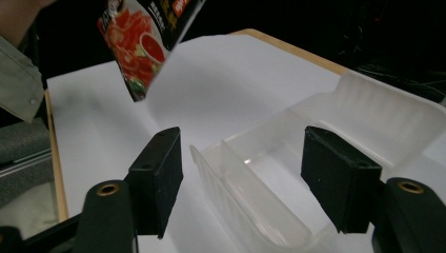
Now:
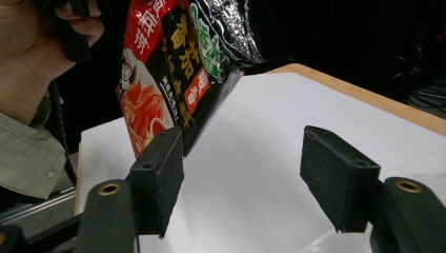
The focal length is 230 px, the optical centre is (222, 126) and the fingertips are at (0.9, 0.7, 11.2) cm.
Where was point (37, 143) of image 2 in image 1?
[26, 68]
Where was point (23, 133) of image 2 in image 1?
[15, 55]
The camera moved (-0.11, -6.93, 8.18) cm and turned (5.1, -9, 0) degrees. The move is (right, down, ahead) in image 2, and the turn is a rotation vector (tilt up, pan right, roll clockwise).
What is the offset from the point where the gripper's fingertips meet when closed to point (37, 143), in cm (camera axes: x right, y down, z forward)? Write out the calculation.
Same point in image 1: (26, 68)
Lens distortion: small
With the camera's turn undone = (26, 68) rotated by (-5.1, 9, 0) degrees = (84, 94)
Disparity in y = 94 - 143 = -49 px
Pixels from centre = 94 - 126 = -32 px
Depth = (focal length * move down - pixels from centre * move ahead) / disparity = (230 * (-6.93) - (-32) * 8.18) / (-49) = (-1593.9 - (-261.76)) / (-49) = -1332.14 / (-49) = 27.2 cm
Right of the camera ~ -22.2 cm
Down from the camera ~ 2.1 cm
From the fingertips = (right, down, depth) - fingertips = (-22.2, 2.1, 27.2) - (0.9, 0.7, 11.2) = (-23.1, 1.4, 16.0) cm
Between the fingers? no
